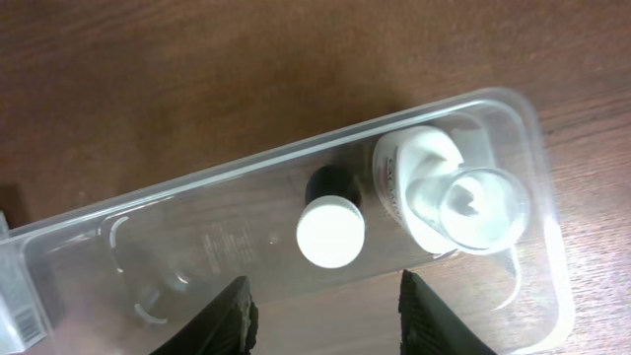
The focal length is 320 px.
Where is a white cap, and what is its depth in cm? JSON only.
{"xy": [331, 228], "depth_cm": 15.0}
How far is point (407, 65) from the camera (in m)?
0.238
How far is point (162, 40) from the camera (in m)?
0.252
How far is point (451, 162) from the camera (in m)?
0.140
